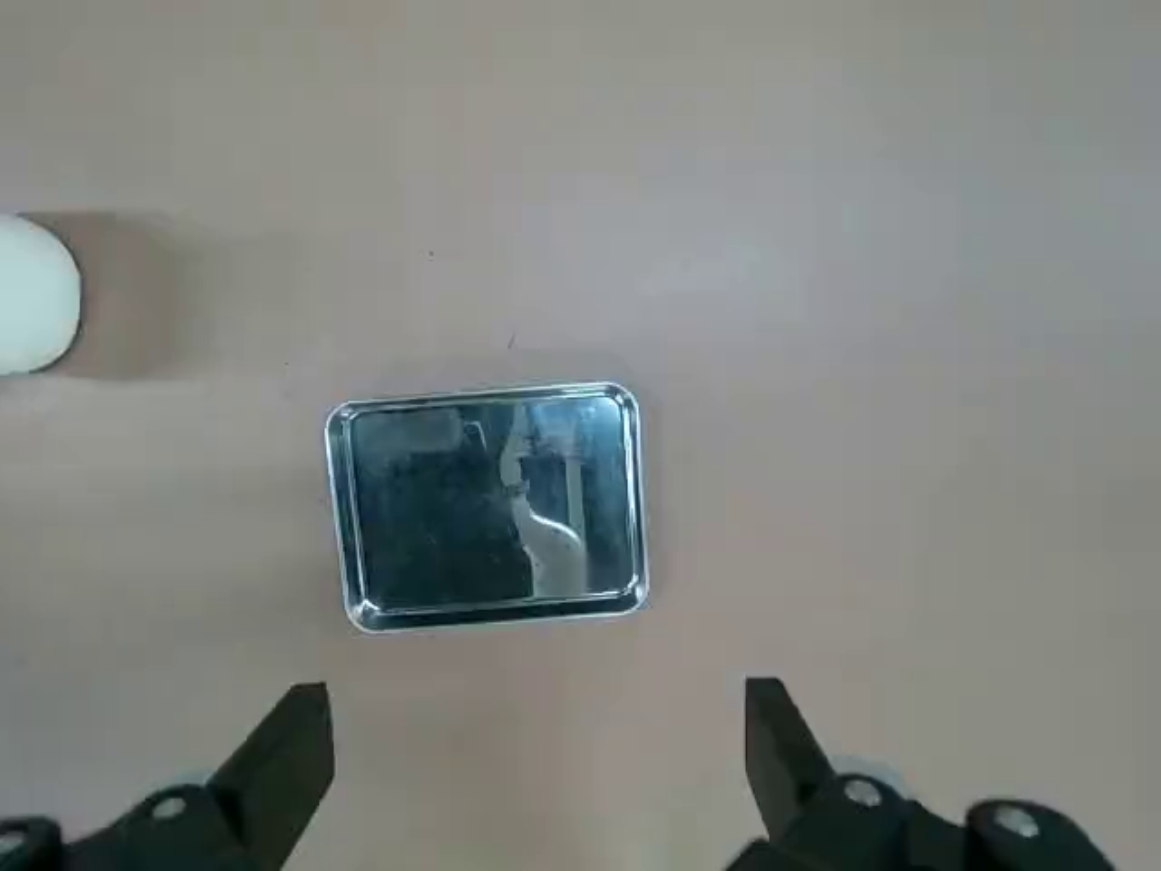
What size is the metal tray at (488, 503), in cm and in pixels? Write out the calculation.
Actual size ≈ 27.0 cm
Opposite edges: (334, 518), (643, 496)
Size in the image = √((643 - 334)² + (518 - 496)²) = 310 px
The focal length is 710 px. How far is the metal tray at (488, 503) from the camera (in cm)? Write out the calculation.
Distance = focal length × actual size / size in the image = 710 × 27.0 / 310 = 61.8 cm
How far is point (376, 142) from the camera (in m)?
0.580
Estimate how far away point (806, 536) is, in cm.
62.9
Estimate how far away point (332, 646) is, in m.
0.632
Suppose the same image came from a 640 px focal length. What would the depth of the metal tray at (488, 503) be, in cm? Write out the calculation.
Distance = focal length × actual size / size in the image = 640 × 27.0 / 310 = 55.7 cm
